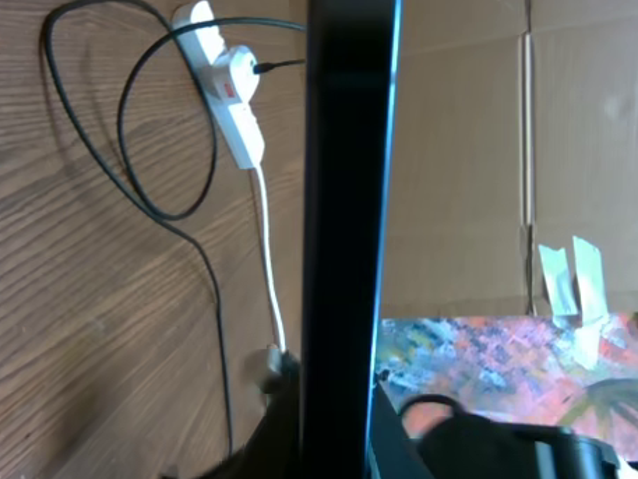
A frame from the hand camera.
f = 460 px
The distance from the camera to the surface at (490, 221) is 98.4 cm.
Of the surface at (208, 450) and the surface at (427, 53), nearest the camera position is the surface at (208, 450).
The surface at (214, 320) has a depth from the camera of 51.3 cm.
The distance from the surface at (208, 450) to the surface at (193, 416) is 5.0 cm.
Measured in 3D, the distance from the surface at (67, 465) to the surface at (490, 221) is 89.2 cm.
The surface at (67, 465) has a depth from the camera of 30.1 cm.
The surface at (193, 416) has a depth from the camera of 45.5 cm.
